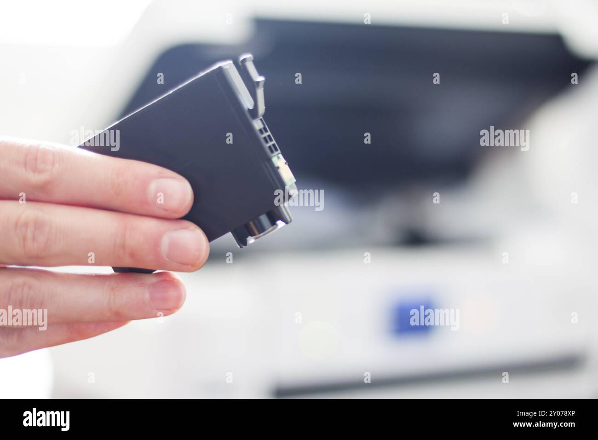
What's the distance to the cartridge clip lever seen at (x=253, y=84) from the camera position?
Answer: about 5.2 inches
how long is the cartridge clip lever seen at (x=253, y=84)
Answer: about 0.7 inches
